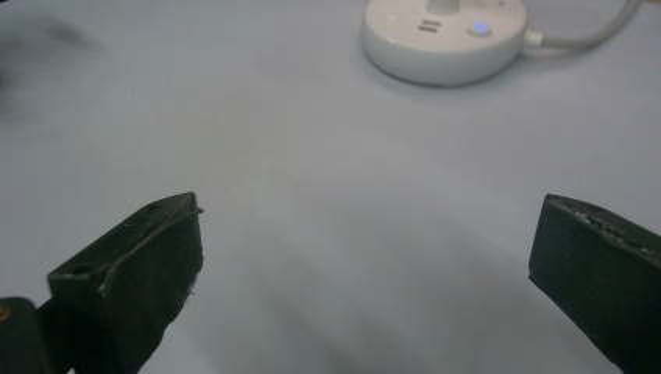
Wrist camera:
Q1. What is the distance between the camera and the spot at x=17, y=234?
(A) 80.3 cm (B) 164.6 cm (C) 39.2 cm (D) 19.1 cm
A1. (D) 19.1 cm

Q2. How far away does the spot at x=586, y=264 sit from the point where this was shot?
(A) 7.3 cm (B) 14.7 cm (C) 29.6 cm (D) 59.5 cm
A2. (A) 7.3 cm

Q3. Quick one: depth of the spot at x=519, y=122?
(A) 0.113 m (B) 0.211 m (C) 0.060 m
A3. (B) 0.211 m

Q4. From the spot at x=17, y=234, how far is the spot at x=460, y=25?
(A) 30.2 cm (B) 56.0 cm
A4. (A) 30.2 cm

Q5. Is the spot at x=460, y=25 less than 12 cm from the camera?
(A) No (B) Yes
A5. (A) No

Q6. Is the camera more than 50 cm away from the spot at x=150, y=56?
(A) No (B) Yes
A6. (A) No

